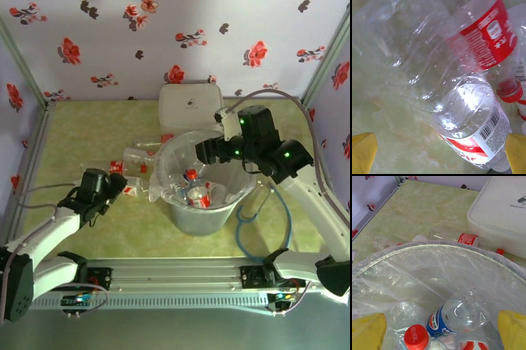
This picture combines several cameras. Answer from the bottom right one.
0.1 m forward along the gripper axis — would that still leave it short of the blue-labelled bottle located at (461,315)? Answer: nope
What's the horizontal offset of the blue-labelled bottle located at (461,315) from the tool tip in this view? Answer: 3.1 cm right
